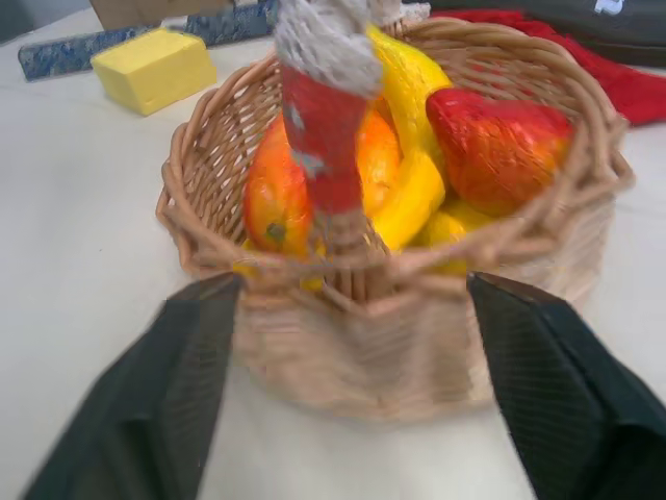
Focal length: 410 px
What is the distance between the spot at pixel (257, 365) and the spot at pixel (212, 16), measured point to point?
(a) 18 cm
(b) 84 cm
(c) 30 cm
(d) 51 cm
(d)
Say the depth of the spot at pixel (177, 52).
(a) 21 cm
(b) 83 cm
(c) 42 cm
(c)
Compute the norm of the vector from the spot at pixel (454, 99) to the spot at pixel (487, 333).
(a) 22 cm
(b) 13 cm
(b)
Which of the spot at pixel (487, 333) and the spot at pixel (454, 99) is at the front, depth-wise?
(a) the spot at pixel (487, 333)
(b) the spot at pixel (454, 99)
(a)
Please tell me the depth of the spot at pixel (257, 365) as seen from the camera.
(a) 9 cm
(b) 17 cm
(b)
